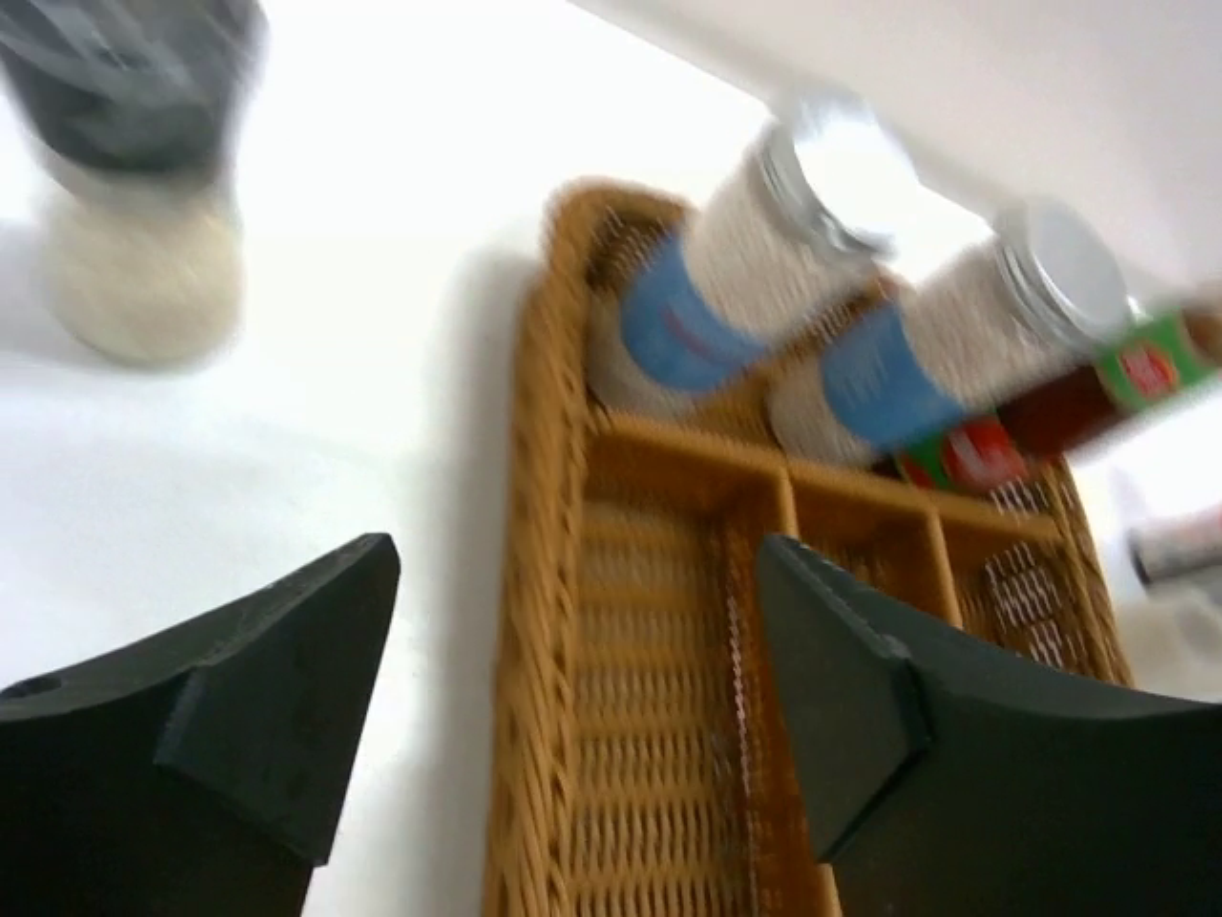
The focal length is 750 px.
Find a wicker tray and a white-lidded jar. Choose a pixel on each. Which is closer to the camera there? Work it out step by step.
Wicker tray: at (646, 784), depth ≈ 27.8 cm
White-lidded jar: at (787, 239), depth ≈ 23.4 cm
Depths: 23.4 < 27.8
Closer: white-lidded jar
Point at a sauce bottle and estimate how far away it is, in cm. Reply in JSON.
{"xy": [1169, 354], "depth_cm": 27.7}
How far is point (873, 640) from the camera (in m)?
0.088
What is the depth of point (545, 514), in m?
0.247
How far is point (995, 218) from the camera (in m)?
0.614
